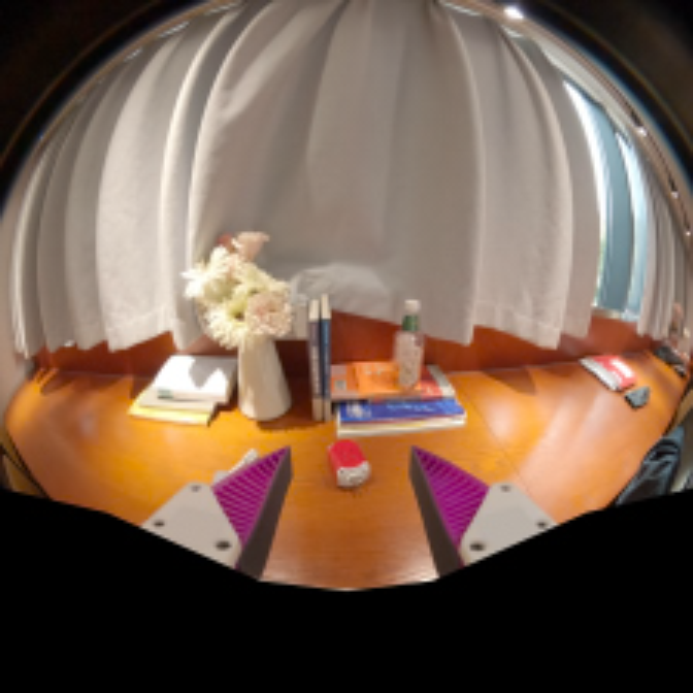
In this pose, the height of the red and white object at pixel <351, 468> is 5 cm.
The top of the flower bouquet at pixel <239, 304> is 38 cm above the work surface.
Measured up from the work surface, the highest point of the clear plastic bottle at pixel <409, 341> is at 24 cm.
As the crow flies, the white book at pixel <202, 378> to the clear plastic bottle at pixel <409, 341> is 50 cm.
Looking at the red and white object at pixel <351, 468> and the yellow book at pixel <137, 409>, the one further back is the yellow book.
